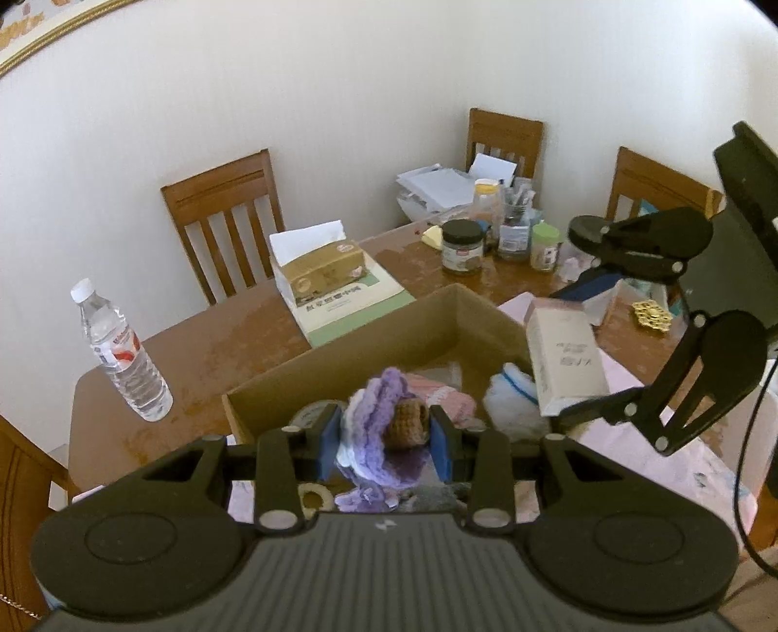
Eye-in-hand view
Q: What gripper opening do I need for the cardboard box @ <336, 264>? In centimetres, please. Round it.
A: ~7 centimetres.
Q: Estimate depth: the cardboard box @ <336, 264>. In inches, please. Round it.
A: ~22 inches.
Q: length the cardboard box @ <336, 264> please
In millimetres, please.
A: ~126 millimetres.
